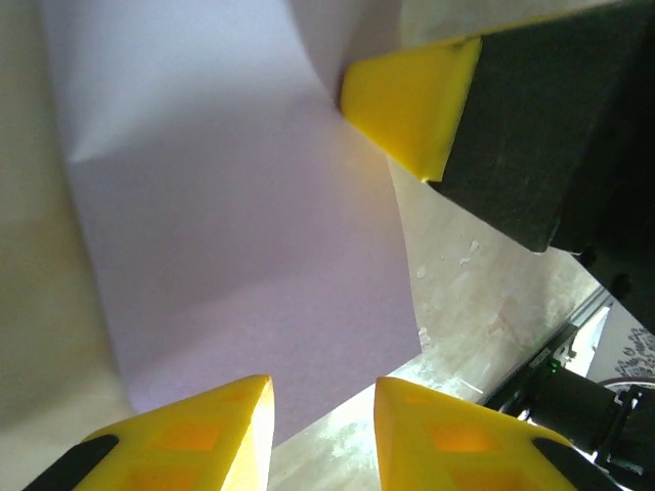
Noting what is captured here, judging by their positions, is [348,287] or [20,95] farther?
[348,287]

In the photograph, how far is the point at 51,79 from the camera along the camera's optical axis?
0.072 m

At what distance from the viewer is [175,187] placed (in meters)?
0.095

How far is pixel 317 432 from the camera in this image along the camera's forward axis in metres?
0.170

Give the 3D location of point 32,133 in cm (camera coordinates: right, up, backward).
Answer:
(-5.3, 2.1, -7.3)

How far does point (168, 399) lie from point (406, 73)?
0.108 metres

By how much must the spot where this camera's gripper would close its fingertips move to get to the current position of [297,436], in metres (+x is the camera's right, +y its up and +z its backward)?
(-0.010, -0.041, -0.068)

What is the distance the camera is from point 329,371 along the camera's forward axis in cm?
16.1

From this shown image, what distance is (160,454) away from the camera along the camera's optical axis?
6.0 centimetres

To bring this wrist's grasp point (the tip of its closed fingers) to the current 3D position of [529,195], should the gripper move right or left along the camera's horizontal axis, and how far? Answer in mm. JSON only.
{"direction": "right", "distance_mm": 49}

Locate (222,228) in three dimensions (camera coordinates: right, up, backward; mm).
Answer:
(-26, 5, -107)

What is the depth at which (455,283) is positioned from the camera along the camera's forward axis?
21.4cm

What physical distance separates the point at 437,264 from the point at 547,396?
0.853 ft

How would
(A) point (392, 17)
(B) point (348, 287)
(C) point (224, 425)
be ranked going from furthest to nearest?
(B) point (348, 287) > (A) point (392, 17) > (C) point (224, 425)

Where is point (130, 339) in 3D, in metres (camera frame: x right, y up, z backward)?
(-0.047, -0.022, -0.099)

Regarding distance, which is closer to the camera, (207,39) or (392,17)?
(207,39)

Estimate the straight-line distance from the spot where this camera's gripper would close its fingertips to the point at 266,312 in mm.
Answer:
41

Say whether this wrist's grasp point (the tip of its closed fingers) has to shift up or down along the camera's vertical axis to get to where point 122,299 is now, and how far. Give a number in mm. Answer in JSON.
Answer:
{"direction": "up", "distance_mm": 22}

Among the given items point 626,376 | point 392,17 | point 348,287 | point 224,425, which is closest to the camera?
point 224,425

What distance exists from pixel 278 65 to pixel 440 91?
0.041 meters

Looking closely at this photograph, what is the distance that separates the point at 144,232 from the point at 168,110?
1.10 inches

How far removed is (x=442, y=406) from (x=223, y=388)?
0.145ft

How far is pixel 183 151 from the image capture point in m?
0.093

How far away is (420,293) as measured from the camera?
0.191 meters

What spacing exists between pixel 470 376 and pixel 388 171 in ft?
0.639

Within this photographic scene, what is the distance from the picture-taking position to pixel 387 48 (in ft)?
0.412
